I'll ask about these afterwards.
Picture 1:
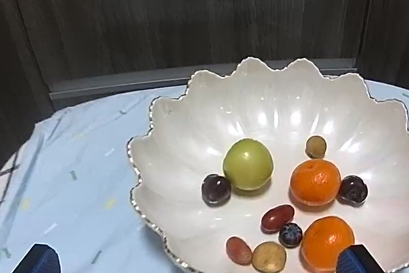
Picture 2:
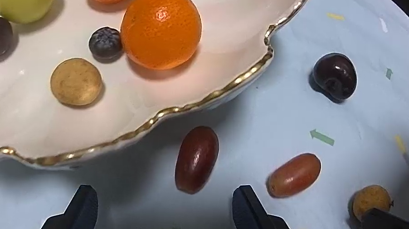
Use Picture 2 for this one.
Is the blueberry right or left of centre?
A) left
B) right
A)
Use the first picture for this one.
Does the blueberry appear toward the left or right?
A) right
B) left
A)
